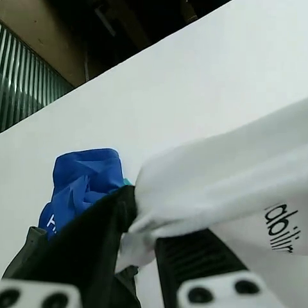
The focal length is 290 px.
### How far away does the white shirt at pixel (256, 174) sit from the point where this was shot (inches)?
4.7 inches.

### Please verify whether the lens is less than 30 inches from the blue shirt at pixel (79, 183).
Yes.

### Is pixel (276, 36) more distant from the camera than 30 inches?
No.

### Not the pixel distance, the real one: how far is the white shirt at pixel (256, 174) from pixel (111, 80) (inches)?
18.8 inches.

